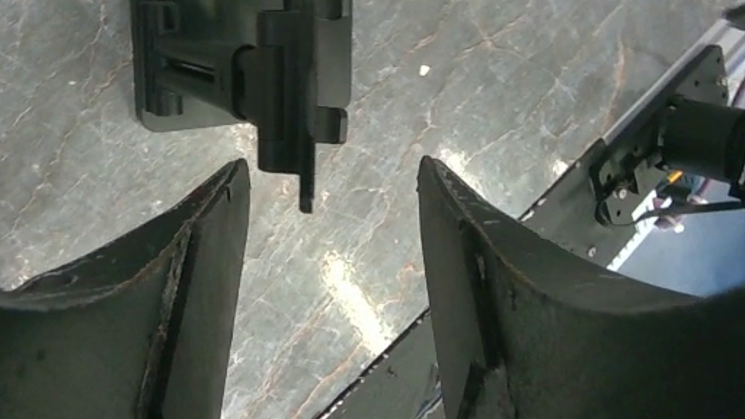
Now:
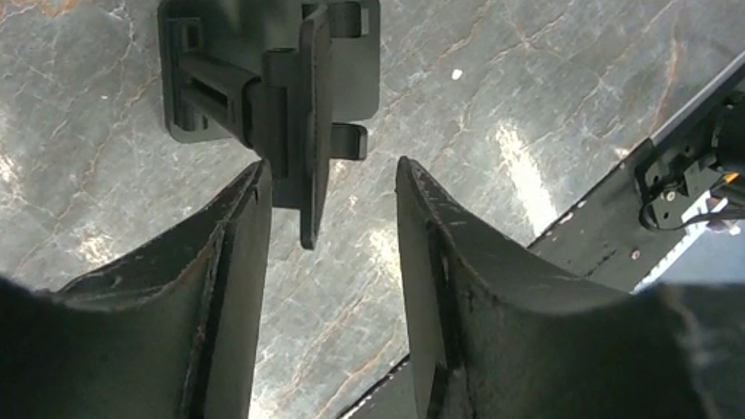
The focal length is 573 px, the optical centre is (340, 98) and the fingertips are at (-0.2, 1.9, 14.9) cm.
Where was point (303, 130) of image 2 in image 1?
[302, 87]
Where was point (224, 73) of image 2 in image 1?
[209, 46]
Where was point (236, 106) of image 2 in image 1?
[225, 76]
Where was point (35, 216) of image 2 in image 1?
out of view
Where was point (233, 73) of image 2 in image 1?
[219, 45]
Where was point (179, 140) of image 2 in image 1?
[151, 129]
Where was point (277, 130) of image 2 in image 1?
[273, 90]
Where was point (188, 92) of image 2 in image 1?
[164, 75]
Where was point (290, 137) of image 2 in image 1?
[286, 98]
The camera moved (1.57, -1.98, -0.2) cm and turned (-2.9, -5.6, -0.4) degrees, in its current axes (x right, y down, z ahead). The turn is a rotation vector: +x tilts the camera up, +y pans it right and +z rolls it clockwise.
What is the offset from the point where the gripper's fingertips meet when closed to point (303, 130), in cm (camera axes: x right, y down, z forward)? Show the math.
Same point in image 1: (302, 87)
Lens distortion: small
With the camera's turn undone = (302, 87) rotated by (2.9, 5.6, 0.4) degrees = (358, 58)
Parallax in y = 58 - 130 = -72 px
Pixels from centre = 58 - 98 = -40 px
Depth = (focal length * move down - pixels from centre * move ahead) / parallax = (573 * (-1.98) - (-40) * (-0.2)) / (-72) = (-1134.54 - 8) / (-72) = -1142.54 / (-72) = 15.9 cm
Right of the camera = (x - centre x) * depth / focal length = (303 - 340) * 15.9 / 573 = -1.0 cm
Down from the camera = (y - centre y) * depth / focal length = (130 - 98) * 15.9 / 573 = 0.9 cm
From the fingertips = (right, down, depth) - fingertips = (-1.0, 0.9, 15.9) - (-0.2, 1.9, 14.9) = (-0.8, -1.0, 1.0) cm
Between the fingers? maybe
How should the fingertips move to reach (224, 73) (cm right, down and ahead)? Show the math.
Same point in image 1: (209, 46)
Lens distortion: small
With the camera's turn undone = (209, 46) rotated by (2.9, 5.6, 0.4) degrees = (267, 17)
Parallax in y = 17 - 73 = -56 px
Pixels from centre = 17 - 98 = -81 px
Depth = (focal length * move down - pixels from centre * move ahead) / parallax = (573 * (-1.98) - (-81) * (-0.2)) / (-56) = (-1134.54 - 16.2) / (-56) = -1150.74 / (-56) = 20.5 cm
Right of the camera = (x - centre x) * depth / focal length = (224 - 340) * 20.5 / 573 = -4.2 cm
Down from the camera = (y - centre y) * depth / focal length = (73 - 98) * 20.5 / 573 = -0.9 cm
From the fingertips = (right, down, depth) - fingertips = (-4.2, -0.9, 20.5) - (-0.2, 1.9, 14.9) = (-4.0, -2.8, 5.6) cm
Between the fingers? no
